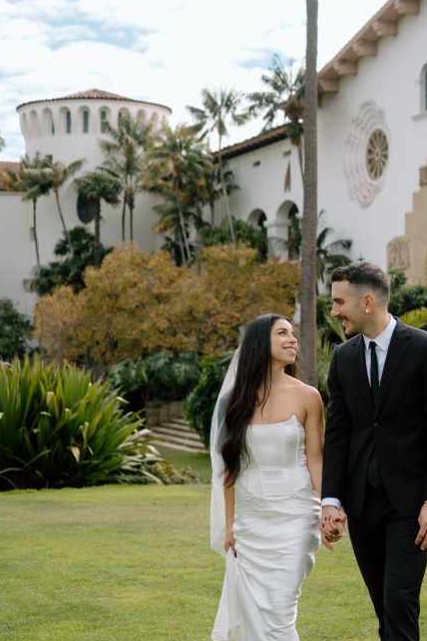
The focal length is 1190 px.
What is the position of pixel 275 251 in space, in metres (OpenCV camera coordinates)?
(2.20, -2.47, 42.45)

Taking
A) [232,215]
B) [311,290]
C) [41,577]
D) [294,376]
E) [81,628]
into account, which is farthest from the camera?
[232,215]

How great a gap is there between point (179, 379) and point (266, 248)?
34.9ft

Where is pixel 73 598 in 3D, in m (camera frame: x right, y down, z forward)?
(-0.90, 1.79, 7.83)

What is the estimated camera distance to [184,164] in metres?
45.4

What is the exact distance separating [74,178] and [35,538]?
4275cm

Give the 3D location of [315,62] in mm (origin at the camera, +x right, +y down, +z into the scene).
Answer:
(1895, -4800, 22004)

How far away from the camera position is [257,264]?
36.8m

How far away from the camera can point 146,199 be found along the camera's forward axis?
52.5m

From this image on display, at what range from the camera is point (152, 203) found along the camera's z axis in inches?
2064

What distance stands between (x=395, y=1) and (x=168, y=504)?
22345 millimetres

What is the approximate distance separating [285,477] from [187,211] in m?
42.7

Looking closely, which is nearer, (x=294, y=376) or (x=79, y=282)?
(x=294, y=376)

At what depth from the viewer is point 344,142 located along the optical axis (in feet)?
121

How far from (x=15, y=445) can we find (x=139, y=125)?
125ft

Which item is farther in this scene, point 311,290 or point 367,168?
point 367,168

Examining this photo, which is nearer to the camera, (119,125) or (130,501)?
(130,501)

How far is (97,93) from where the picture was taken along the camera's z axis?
5333 centimetres

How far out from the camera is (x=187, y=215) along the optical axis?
4786 cm

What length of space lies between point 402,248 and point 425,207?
65.3 inches

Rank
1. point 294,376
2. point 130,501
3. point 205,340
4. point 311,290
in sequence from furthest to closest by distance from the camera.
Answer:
1. point 205,340
2. point 311,290
3. point 130,501
4. point 294,376

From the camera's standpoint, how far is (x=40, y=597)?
25.8 feet

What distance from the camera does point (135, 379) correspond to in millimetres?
33733
